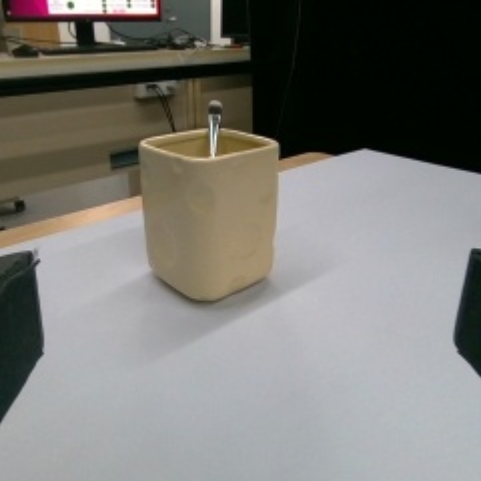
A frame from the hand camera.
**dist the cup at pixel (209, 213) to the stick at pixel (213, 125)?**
As the crow flies, the cup to the stick is 98 mm.

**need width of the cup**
The real width of the cup is roughly 95 mm.

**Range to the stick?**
The estimated depth of the stick from the camera is 346 mm.

